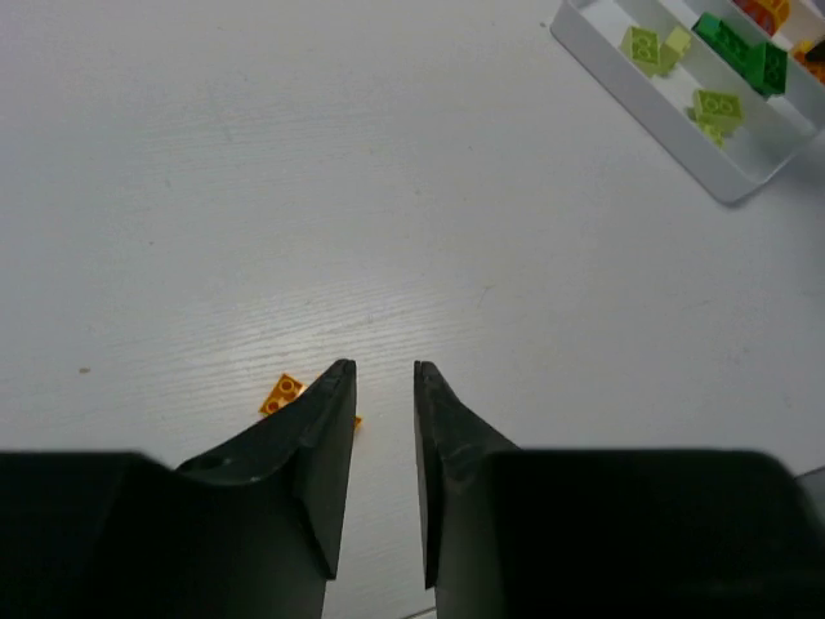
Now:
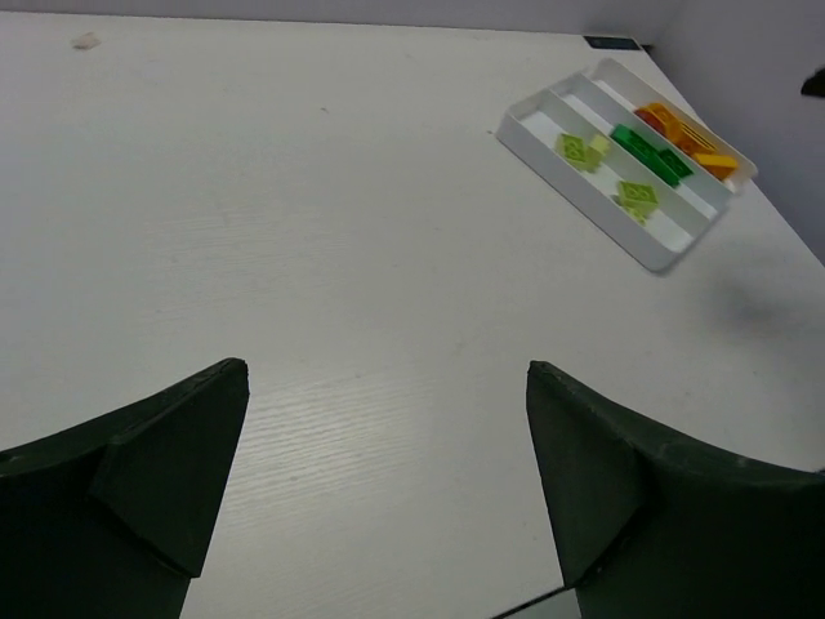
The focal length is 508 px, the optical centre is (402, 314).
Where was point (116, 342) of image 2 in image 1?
[107, 279]
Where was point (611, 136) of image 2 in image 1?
[694, 29]
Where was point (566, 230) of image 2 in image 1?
[625, 151]
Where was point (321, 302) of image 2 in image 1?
[333, 235]
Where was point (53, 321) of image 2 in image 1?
[39, 254]
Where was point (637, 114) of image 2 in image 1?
[734, 1]
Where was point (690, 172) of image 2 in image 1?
[789, 77]
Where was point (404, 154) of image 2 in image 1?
[437, 53]
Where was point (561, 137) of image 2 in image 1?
[630, 31]
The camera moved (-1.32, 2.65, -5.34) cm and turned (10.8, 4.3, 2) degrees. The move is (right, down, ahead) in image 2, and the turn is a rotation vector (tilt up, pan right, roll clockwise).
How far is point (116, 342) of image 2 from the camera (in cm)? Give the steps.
Same point in image 1: (107, 279)
Lens distortion: small
Corrected for the turn = (107, 279) rotated by (-10.8, -4.3, -2) degrees = (52, 387)
Parallax in x = 52 - 116 = -64 px
Pixels from centre = 52 - 402 = -350 px
Depth = (focal length × move right - pixels from centre × move ahead) / parallax = (508 × (-1.32) - (-350) × (-5.34)) / (-64) = (-670.56 - 1869) / (-64) = -2539.56 / (-64) = 39.7 cm
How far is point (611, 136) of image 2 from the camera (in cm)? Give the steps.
Same point in image 1: (694, 29)
Lens distortion: small
Corrected for the turn = (694, 29) rotated by (-10.8, -4.3, -2) degrees = (617, 144)
Parallax in y = 144 - 136 = 8 px, too small to triangulate
Depth ≈ 64.2 cm
